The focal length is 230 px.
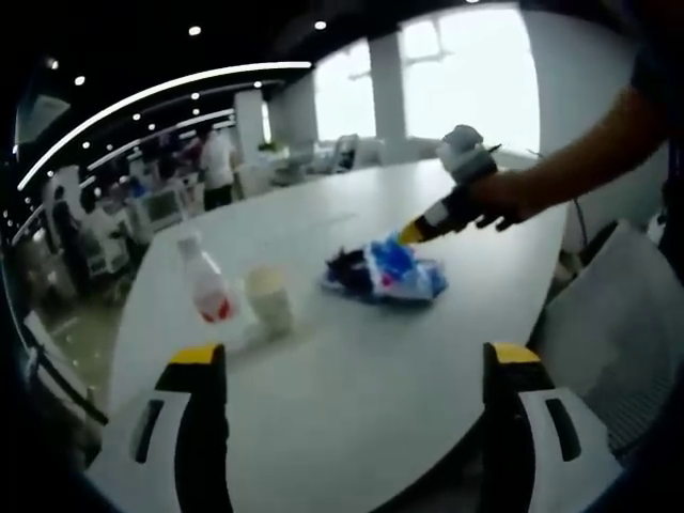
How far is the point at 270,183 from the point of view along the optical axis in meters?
2.832

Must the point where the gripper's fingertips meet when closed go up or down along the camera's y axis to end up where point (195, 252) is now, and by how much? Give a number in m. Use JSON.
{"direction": "up", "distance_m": 0.050}

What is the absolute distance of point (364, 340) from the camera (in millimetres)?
287

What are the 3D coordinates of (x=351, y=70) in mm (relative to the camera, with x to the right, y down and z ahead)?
(-6, -3066, 2924)

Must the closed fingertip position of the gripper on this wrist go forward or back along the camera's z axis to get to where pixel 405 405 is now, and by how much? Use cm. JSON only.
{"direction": "forward", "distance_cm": 7.5}

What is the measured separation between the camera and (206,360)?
7.8cm

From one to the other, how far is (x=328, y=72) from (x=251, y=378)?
15.510ft

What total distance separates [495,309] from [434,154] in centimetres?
267.0

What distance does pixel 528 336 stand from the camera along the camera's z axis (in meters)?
0.240

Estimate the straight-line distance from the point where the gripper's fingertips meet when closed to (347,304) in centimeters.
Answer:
23.1

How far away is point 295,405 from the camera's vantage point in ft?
0.676

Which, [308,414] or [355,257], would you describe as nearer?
[308,414]

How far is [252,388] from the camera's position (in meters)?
0.222

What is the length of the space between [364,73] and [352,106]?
25.70 inches

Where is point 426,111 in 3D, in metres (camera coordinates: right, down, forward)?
(0.932, -1.733, 2.307)

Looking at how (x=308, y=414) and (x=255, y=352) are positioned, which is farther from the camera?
(x=255, y=352)

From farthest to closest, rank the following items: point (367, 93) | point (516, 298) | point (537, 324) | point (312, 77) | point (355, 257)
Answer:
point (312, 77) → point (367, 93) → point (355, 257) → point (516, 298) → point (537, 324)

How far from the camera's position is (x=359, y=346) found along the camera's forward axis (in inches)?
10.96

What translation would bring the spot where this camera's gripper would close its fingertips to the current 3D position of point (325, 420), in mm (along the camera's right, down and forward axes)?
(-25, 127, 66)

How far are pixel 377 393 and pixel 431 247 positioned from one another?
1.159 feet

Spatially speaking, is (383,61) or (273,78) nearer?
(383,61)

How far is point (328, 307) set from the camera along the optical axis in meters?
0.349

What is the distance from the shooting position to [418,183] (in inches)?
39.31

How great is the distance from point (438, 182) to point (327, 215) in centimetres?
62.6

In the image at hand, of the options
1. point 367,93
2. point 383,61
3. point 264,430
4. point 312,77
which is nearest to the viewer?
point 264,430

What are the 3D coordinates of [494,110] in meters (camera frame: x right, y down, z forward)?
(1.471, -1.456, 1.654)

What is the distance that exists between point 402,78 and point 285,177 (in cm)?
206.7
